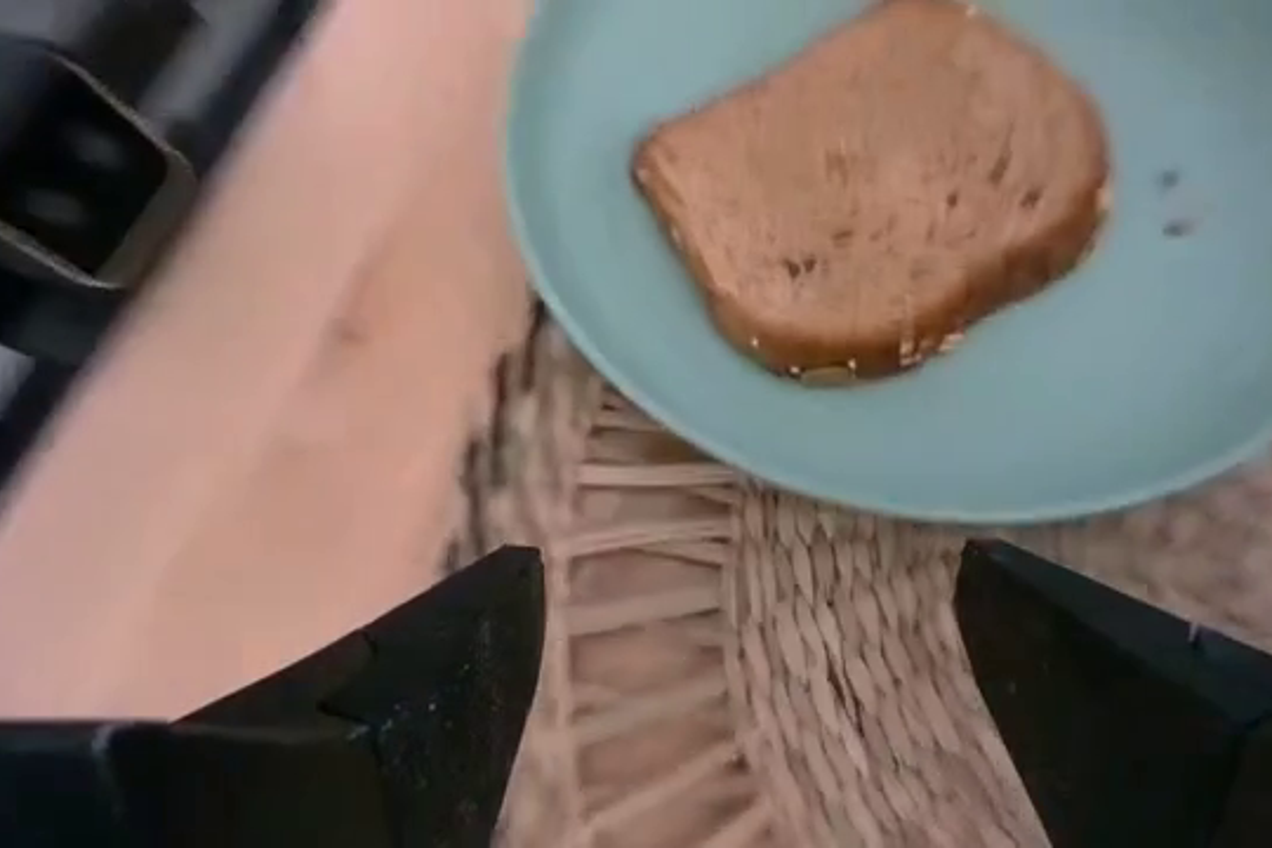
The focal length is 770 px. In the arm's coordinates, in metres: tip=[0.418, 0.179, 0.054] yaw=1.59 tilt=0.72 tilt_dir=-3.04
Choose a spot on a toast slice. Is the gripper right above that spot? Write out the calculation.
Toast slice: pixel (886, 175)
Going straight down, the gripper lands at: (757, 611)
Error right in the image ≈ 0.033 m
Error up in the image ≈ 0.097 m
Image right, in the arm's axes = (cos(yaw), sin(yaw)) = (cos(1.59), sin(1.59)) = (-0.019, 1.000)
Image up, in the arm's axes = (-sin(yaw), cos(yaw)) = (-1.000, -0.019)
Move = error right × image right + error up × image up = 0.033 × (-0.019, 1.000) + 0.097 × (-1.000, -0.019) = (-0.098, 0.031) m
New position = tip + move = (0.418, 0.179) + (-0.098, 0.031) = (0.320, 0.210) m
Length of the move = √((-0.098)² + 0.031²) = 0.103 m
Lined up (within 0.02 m)? 0.103 ≥ 0.02, so no
